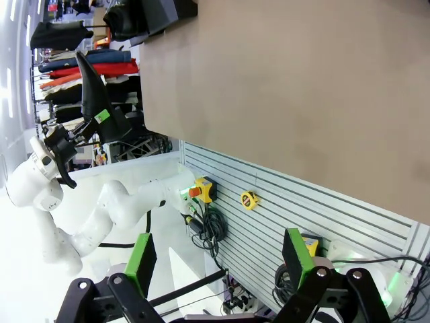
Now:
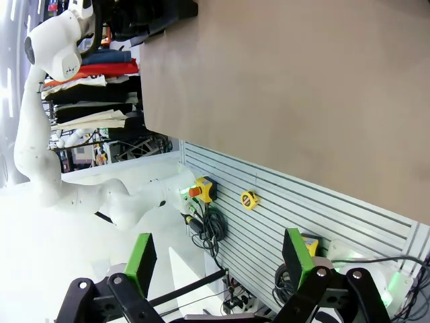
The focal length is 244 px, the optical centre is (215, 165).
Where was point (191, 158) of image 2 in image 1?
[191, 158]
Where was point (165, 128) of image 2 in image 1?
[165, 128]
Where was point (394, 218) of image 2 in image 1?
[393, 218]
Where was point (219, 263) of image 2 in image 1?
[219, 263]
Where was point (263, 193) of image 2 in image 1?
[263, 193]
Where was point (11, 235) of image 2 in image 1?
[10, 235]
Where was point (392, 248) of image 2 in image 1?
[391, 248]
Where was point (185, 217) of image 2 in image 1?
[184, 217]
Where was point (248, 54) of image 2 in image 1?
[247, 54]
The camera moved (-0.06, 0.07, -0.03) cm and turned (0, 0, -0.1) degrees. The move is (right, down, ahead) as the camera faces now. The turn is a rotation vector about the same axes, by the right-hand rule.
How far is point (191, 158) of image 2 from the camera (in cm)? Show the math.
Match in image 1: (191, 158)
Lens distortion: small
Corrected for the turn = (191, 158) rotated by (0, 0, 0.1) degrees = (191, 158)
Disparity in x = 191 − 191 = 0 px, too small to triangulate
Depth ≈ 108.2 cm
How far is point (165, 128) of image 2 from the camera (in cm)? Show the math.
Match in image 1: (165, 128)
Lens distortion: small
Corrected for the turn = (165, 128) rotated by (0, 0, 0.1) degrees = (165, 128)
Disparity in x = 165 − 165 = 0 px, too small to triangulate
Depth ≈ 90.6 cm
